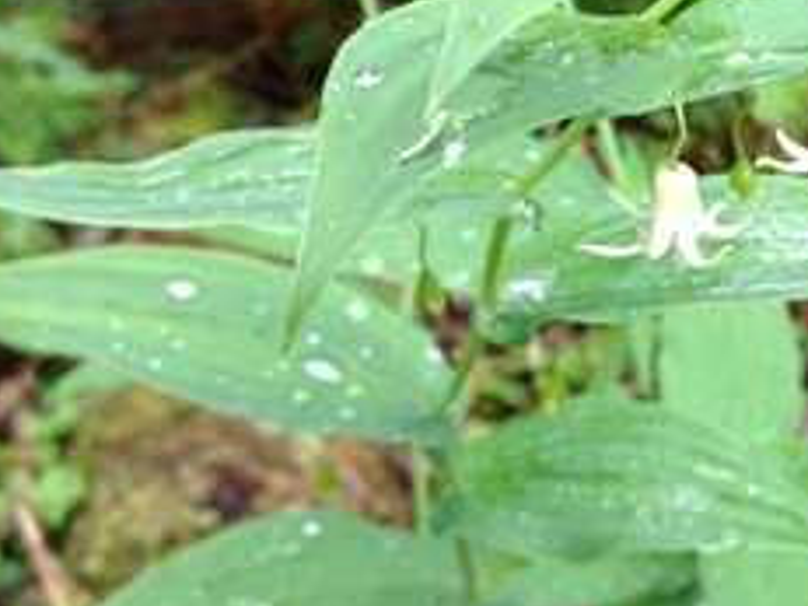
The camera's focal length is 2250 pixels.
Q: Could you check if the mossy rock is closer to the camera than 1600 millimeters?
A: Yep.
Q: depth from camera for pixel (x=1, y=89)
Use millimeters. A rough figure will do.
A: 804 millimeters.
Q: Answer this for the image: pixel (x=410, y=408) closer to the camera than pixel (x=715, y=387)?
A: Yep.
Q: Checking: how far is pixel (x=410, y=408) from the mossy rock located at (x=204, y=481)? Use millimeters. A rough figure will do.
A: 284 millimeters.
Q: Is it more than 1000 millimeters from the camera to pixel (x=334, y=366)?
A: Nope.
